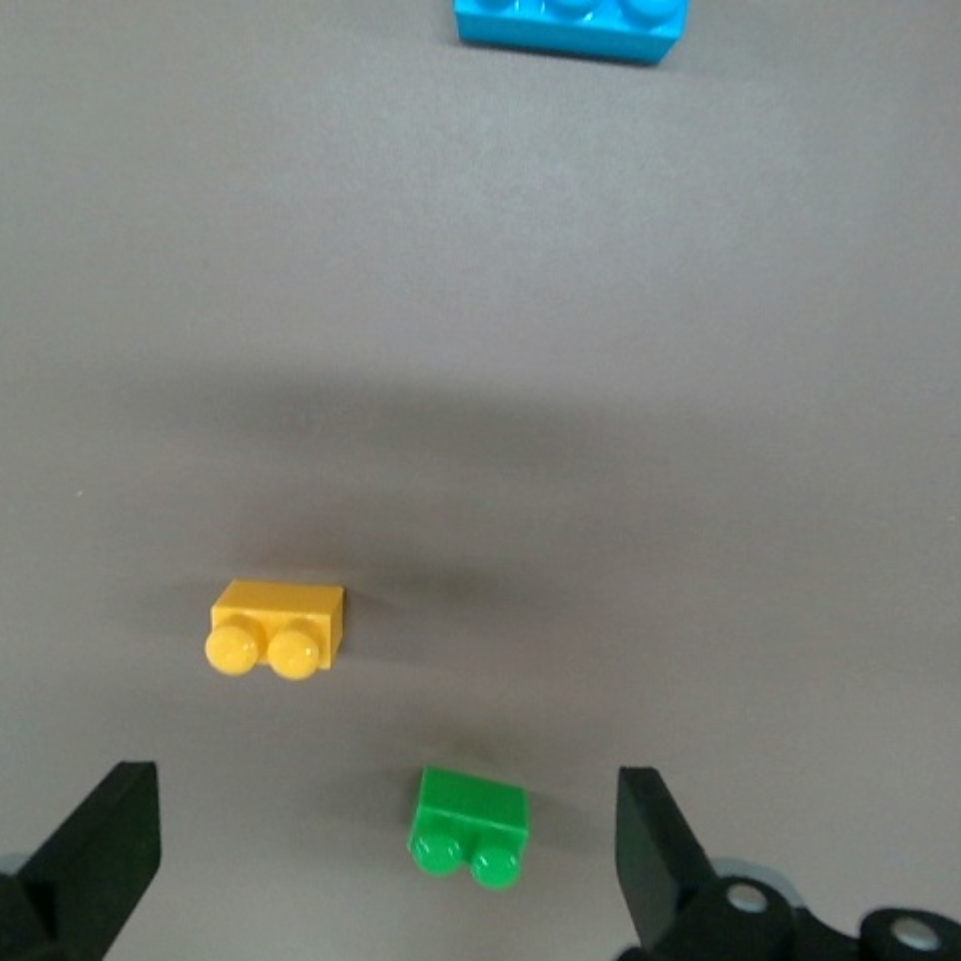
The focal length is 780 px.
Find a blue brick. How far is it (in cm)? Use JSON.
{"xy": [641, 31], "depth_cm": 31.7}
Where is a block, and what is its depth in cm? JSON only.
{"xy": [281, 625], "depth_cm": 39.6}
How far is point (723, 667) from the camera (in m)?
0.433
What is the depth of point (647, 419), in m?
0.397
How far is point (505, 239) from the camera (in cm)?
37.5
